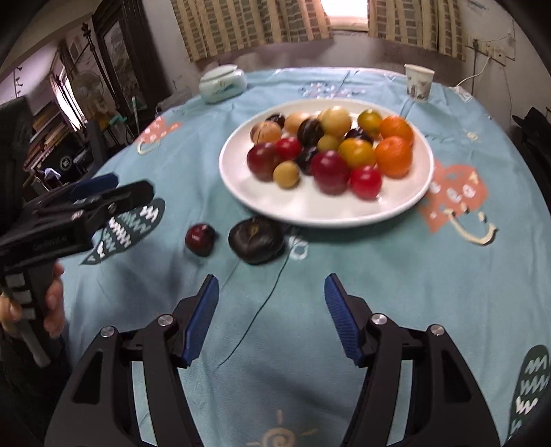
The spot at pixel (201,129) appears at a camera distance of 39 cm.
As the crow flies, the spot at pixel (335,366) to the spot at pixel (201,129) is 45 cm.
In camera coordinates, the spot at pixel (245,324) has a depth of 15 cm.
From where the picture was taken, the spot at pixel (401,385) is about 10 cm away.
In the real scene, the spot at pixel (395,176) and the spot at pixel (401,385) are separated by 20 cm, point to point.
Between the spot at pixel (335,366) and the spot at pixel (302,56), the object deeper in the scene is the spot at pixel (302,56).
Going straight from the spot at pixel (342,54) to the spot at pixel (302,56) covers 22 cm.
